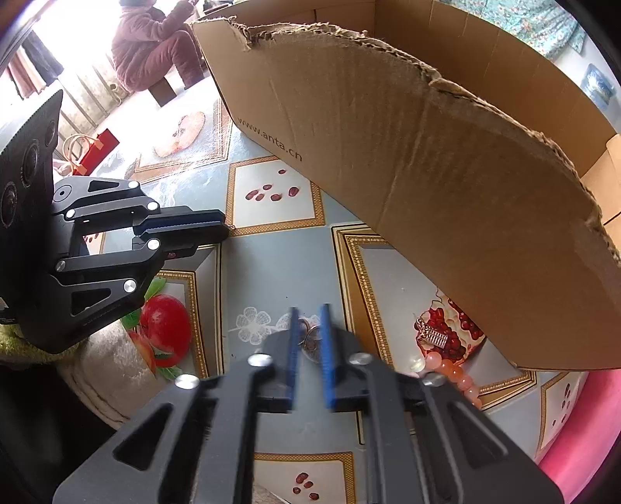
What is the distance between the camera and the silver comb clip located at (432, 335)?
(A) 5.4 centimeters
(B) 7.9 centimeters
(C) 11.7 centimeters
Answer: C
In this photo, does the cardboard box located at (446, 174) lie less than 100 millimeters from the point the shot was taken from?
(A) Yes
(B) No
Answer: A
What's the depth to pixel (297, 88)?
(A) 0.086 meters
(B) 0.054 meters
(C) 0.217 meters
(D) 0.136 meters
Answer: A
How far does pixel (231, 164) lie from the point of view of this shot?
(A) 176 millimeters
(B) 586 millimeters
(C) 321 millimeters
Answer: A
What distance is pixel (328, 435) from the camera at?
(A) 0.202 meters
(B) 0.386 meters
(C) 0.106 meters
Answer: C
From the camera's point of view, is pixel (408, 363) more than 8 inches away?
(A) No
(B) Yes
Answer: A
